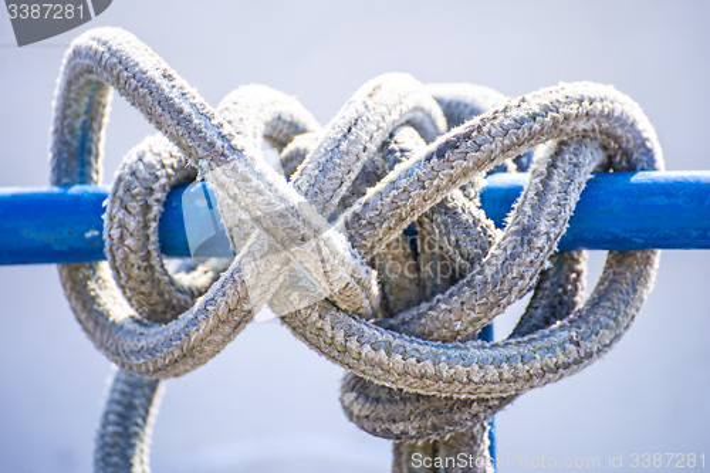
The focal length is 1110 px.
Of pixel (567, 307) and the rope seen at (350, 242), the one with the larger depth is pixel (567, 307).
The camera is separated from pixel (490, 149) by 41 centimetres.
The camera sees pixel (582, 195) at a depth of 44 centimetres.
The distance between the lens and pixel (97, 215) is 45 centimetres.
